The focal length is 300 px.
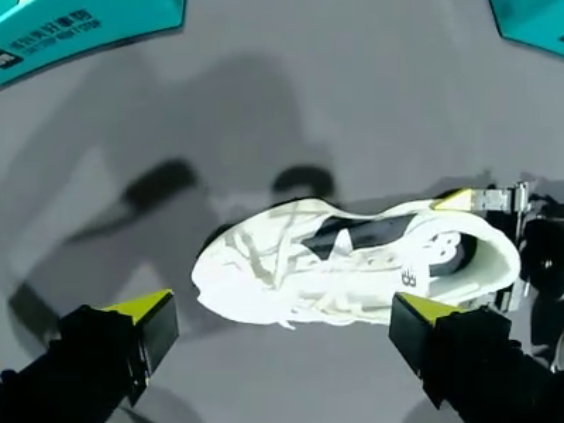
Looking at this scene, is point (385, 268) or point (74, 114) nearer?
point (385, 268)

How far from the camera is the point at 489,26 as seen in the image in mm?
255

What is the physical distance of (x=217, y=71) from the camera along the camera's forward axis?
28.4 centimetres

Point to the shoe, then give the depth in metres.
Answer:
(350, 254), 0.231 metres

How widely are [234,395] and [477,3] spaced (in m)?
0.608

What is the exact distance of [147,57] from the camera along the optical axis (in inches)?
11.20

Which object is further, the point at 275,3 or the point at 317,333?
the point at 317,333

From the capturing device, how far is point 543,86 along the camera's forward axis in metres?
0.261

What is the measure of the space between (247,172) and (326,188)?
81 millimetres

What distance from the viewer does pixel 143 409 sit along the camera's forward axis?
0.362 meters

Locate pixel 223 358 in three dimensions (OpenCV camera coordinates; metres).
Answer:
(-0.074, 0.183, 0.334)

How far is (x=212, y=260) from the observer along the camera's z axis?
0.263 m

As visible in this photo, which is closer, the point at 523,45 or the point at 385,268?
the point at 385,268

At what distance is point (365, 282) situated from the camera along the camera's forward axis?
0.729 ft

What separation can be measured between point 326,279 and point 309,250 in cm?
2.9

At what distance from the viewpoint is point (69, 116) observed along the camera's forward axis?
0.980 feet

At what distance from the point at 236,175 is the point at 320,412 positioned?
0.332m

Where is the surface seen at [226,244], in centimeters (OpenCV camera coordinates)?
(-4.9, 3.0, 26.1)
